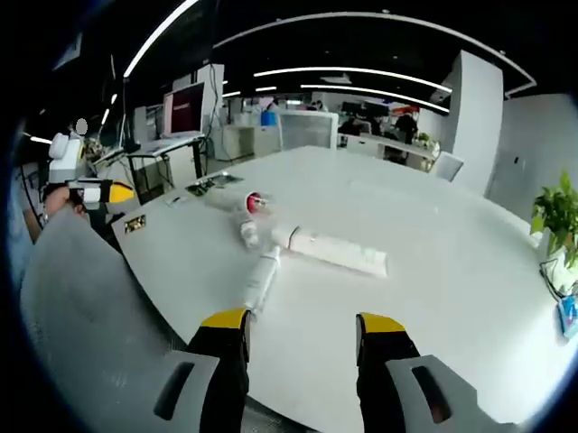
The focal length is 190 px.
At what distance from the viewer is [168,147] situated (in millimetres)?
525

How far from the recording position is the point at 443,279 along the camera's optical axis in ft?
0.819

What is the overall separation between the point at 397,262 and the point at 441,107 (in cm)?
604.9

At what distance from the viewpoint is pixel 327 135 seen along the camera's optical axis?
1.232 metres

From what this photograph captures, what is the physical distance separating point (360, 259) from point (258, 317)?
0.541 ft

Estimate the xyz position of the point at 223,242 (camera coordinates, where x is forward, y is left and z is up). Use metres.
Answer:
(0.309, 0.133, -0.029)

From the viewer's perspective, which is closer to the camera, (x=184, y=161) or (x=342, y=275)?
(x=342, y=275)

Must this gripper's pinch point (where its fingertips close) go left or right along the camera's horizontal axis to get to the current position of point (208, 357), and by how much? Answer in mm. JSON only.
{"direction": "left", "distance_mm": 47}

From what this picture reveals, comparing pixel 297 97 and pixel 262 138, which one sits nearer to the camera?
pixel 262 138

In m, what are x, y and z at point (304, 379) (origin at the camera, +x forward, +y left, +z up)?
(0.139, -0.004, -0.147)

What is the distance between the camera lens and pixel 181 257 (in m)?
0.266

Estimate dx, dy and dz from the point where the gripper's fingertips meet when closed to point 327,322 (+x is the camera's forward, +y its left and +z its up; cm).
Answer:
(7.0, -1.9, -5.6)

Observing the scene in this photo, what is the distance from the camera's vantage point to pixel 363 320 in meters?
0.092

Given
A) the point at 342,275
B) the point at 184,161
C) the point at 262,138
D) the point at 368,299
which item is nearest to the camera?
the point at 368,299

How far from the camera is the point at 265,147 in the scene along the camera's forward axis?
2.935 metres

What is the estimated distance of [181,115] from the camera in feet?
2.074

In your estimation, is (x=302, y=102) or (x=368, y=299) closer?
(x=368, y=299)

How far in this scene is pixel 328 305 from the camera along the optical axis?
0.716ft

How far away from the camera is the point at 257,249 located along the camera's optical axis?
297 millimetres

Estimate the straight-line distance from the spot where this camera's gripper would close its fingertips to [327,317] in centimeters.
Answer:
9.4

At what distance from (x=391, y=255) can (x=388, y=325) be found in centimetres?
24.4

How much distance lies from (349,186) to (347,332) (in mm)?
465

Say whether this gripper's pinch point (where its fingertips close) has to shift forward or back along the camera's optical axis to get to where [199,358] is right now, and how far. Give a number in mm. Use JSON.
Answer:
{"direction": "back", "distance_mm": 76}

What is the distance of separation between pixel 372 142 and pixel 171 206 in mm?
2390

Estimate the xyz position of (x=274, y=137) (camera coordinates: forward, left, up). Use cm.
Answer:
(277.1, 41.9, 139.5)

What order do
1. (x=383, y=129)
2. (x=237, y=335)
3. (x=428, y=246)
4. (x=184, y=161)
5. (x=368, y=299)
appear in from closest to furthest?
(x=237, y=335) → (x=368, y=299) → (x=428, y=246) → (x=184, y=161) → (x=383, y=129)

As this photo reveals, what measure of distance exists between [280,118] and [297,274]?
4.129 ft
